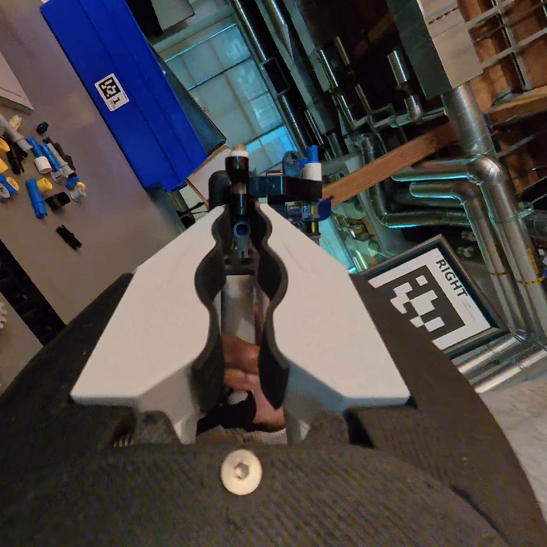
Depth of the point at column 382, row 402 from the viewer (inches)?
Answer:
2.7 inches
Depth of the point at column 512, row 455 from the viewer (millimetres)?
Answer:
63 millimetres
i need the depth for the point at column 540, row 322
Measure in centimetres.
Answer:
274.0 centimetres
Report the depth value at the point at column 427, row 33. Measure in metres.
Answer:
2.343 metres
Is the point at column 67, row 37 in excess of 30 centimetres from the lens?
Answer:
yep
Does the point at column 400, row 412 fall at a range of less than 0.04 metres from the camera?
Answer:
nope
